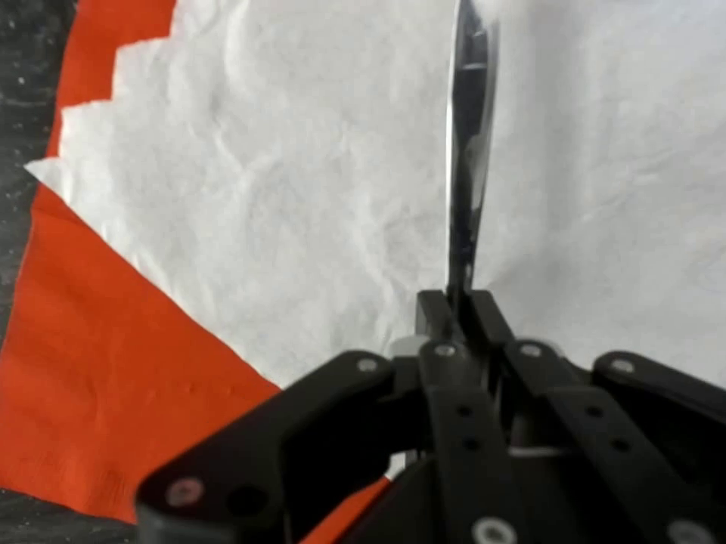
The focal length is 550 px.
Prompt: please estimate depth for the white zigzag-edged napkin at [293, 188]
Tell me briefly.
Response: Roughly 17.6 centimetres.

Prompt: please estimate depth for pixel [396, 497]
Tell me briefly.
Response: Roughly 8.6 centimetres.

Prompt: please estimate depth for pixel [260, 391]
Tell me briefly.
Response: Roughly 20.7 centimetres.

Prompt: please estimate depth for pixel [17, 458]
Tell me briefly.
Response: Roughly 21.9 centimetres.

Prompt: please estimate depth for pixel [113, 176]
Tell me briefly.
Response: Roughly 17.3 centimetres.

